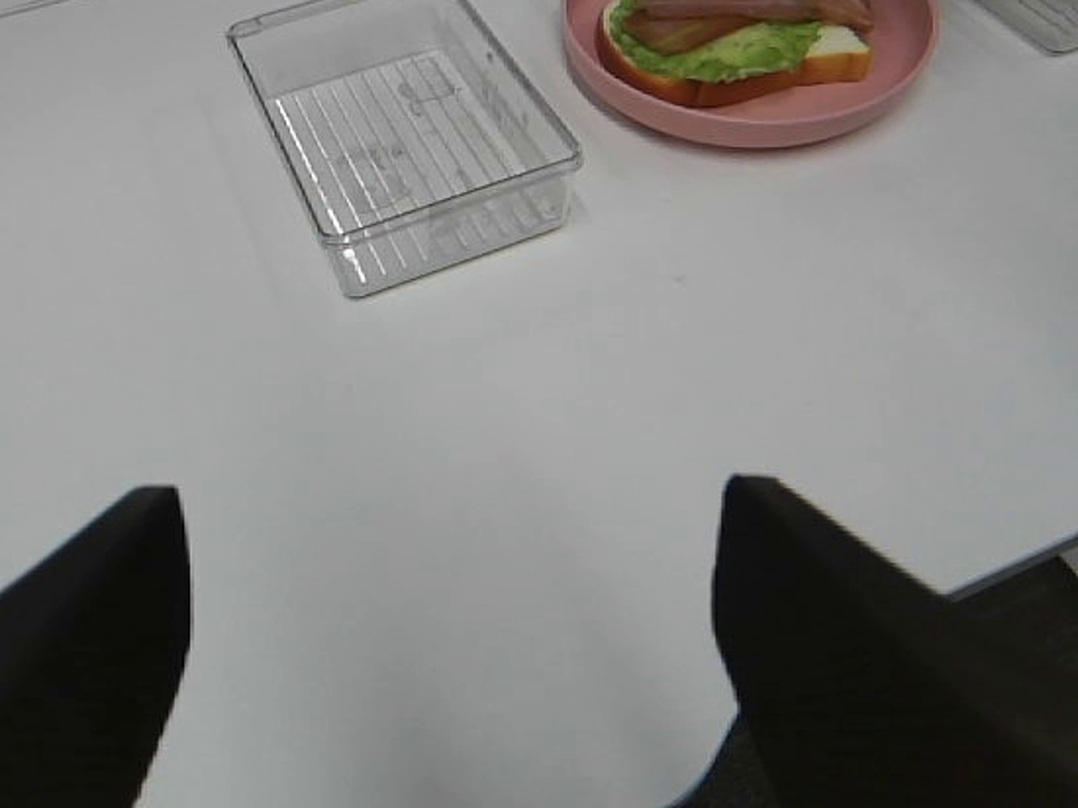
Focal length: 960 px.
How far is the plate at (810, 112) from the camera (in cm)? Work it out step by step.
Real span ≈ 20.4 cm
Edges: (563, 28), (937, 28)
Apparent span = 937 - 563 = 374 px
Distance from the camera = focal length * real span / apparent span = 960 * 20.4 / 374 = 52.4 cm
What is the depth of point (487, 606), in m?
0.37
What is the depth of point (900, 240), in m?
0.48
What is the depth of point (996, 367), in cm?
42.6
